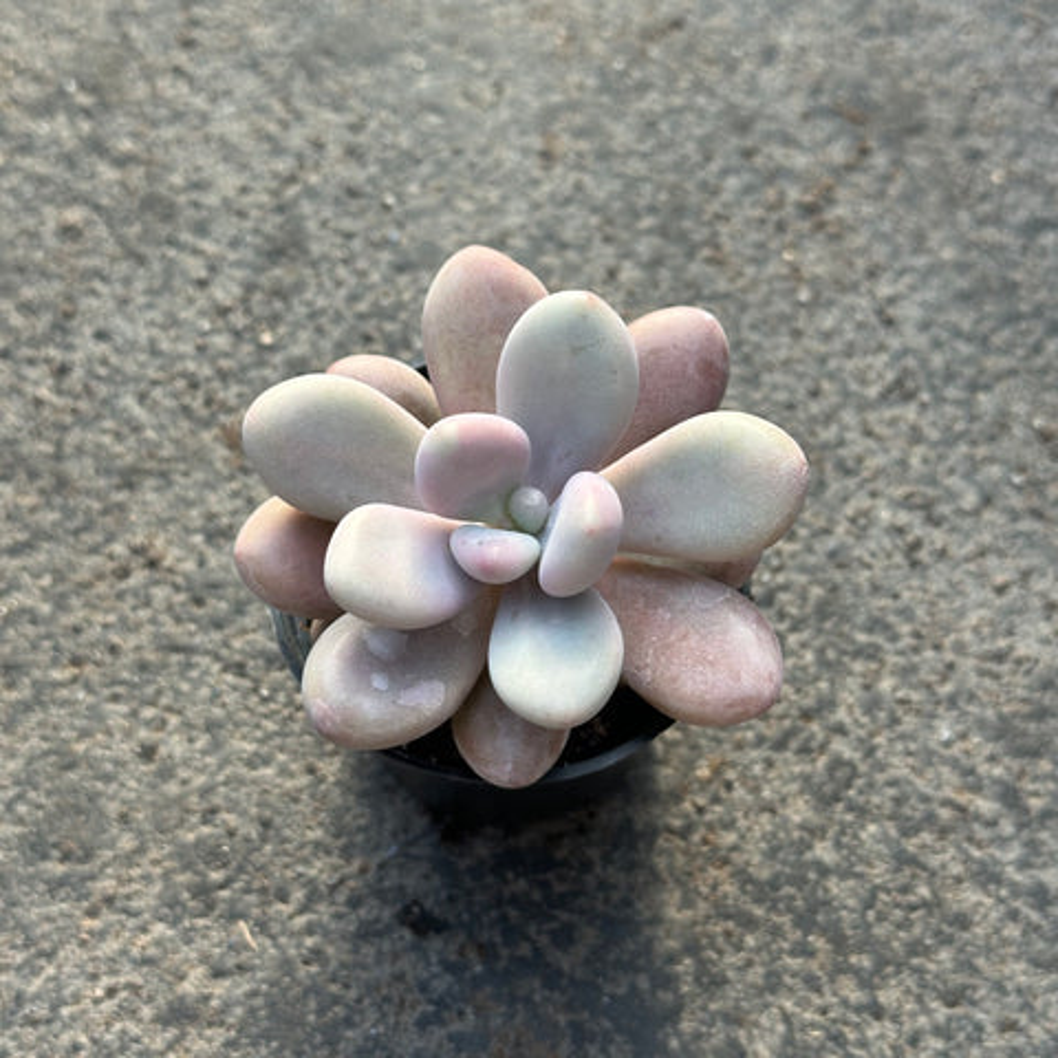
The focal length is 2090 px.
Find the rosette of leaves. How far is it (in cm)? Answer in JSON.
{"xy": [523, 525], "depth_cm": 30.3}
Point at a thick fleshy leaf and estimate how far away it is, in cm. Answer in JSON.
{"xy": [567, 384], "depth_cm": 29.9}
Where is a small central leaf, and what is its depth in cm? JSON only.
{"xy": [470, 466], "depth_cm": 29.2}
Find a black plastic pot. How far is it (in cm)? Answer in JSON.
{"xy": [488, 801], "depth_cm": 36.6}
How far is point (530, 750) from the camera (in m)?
0.309
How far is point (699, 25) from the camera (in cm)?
45.1
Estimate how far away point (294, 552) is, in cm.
31.3
